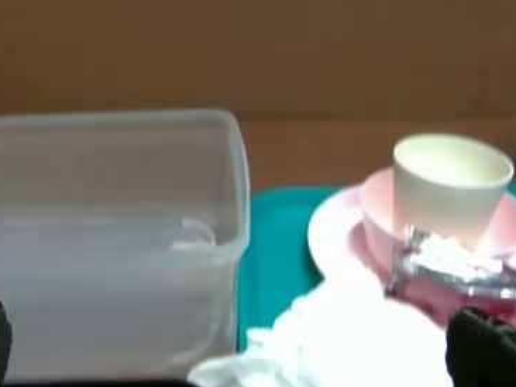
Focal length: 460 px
Query: Splitting the image down the middle, would the right piece hold less or more of the red snack wrapper than the left piece?
Result: More
Query: If a spotlight crossed the photo starting at the right edge, would it light the white napkin at pixel (347, 359) after or before lighting the centre?
Result: Before
